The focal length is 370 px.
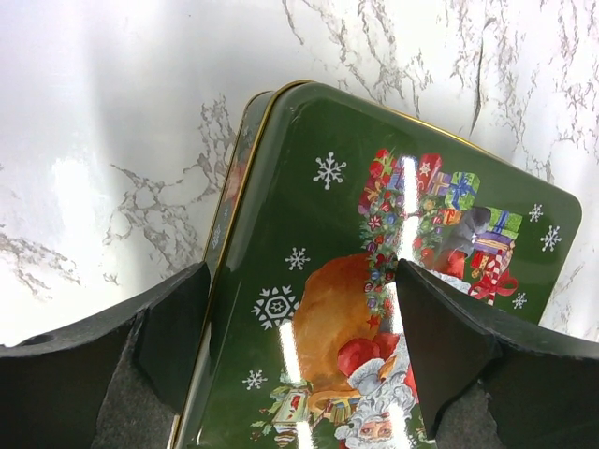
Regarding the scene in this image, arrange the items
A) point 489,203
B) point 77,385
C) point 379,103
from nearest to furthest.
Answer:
point 77,385 → point 489,203 → point 379,103

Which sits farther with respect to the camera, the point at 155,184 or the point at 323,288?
the point at 155,184

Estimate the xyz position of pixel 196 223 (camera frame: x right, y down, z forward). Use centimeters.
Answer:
(-5.3, -0.1, 17.8)

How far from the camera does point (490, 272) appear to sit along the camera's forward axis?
173 mm

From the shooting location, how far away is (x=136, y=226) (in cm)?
16.8

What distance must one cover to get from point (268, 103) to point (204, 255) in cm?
8.5

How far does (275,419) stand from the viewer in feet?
0.487

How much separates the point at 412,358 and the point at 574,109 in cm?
22.9

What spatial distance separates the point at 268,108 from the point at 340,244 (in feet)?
0.182

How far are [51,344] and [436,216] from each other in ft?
0.444

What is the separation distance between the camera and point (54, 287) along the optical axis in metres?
0.163

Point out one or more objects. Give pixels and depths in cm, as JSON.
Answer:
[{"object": "lid", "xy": [374, 234], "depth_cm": 14.3}]

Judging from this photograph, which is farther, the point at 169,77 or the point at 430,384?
the point at 169,77

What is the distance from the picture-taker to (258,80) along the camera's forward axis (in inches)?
6.68

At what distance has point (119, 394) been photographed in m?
0.078

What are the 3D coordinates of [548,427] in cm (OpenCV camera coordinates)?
(4.0, 3.4, 6.0)

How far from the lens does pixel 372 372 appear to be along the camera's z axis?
0.531 feet

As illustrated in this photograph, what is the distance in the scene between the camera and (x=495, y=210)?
16.5 centimetres
